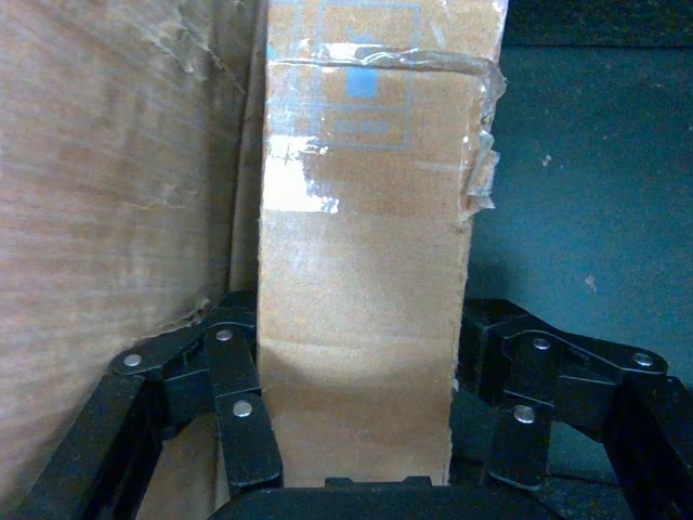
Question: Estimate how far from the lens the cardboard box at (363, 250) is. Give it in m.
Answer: 0.116 m

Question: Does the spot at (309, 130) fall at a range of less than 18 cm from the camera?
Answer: Yep

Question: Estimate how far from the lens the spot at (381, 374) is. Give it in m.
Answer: 0.120 m

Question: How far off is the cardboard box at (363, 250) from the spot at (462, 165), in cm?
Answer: 3.1 cm

